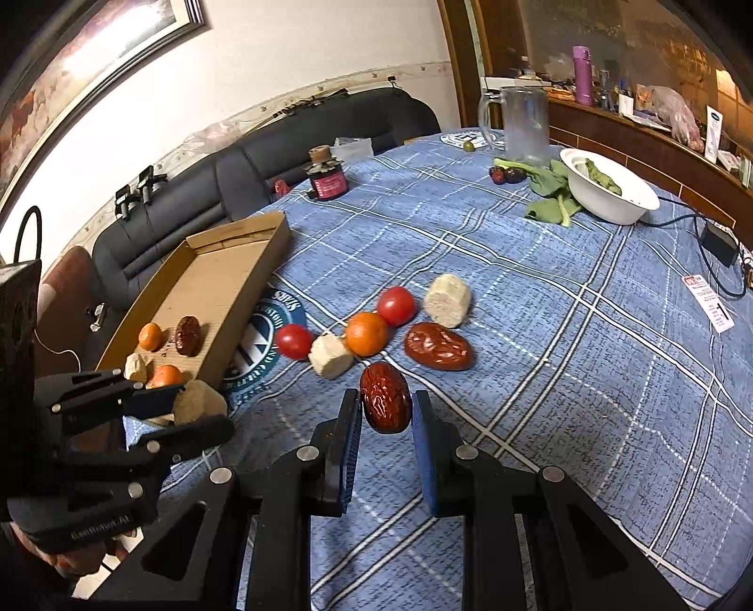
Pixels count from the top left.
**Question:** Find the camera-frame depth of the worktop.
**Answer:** around 17.3 centimeters

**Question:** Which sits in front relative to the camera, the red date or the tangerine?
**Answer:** the red date

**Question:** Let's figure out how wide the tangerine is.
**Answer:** around 3.3 centimeters

